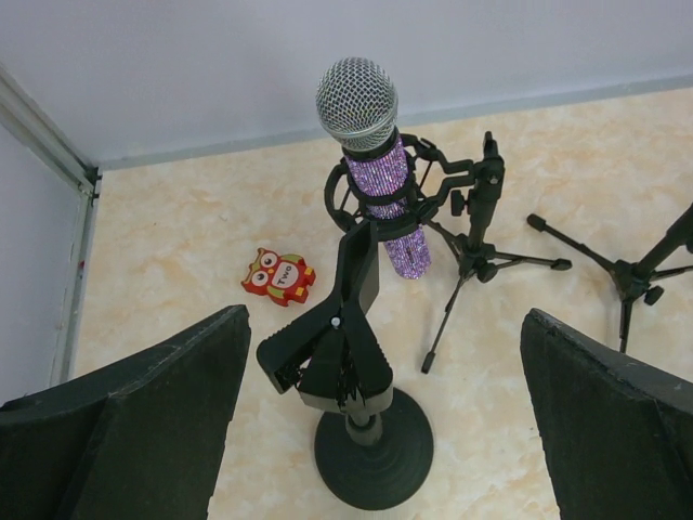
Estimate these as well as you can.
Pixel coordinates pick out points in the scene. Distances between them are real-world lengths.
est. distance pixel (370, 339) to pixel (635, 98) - 61.6 cm
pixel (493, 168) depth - 32.7 cm
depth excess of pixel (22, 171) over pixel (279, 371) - 38.8 cm
